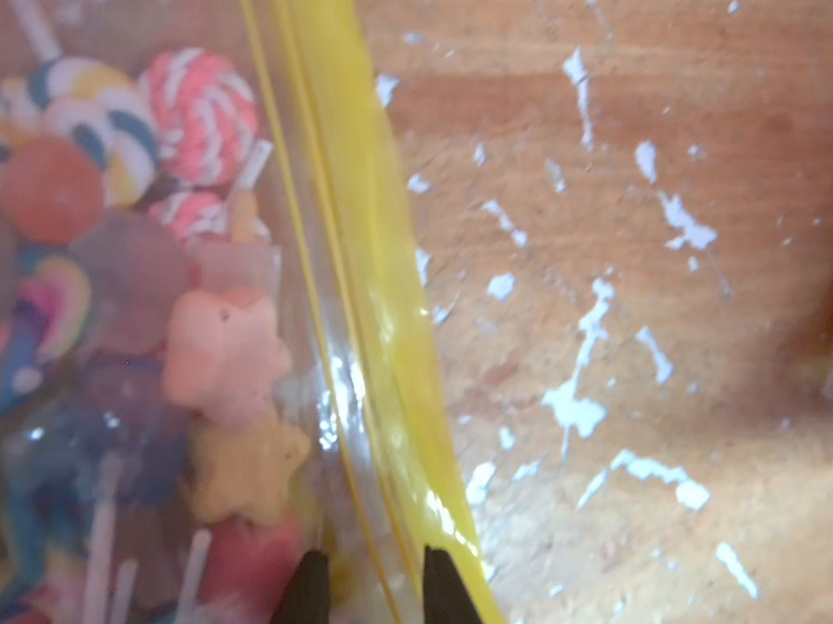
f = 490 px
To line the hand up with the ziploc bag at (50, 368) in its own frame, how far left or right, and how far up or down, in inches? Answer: left by 2.3, up by 1.4
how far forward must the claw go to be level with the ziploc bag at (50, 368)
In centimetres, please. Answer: 1.4
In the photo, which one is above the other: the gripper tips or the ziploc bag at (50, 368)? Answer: the ziploc bag at (50, 368)
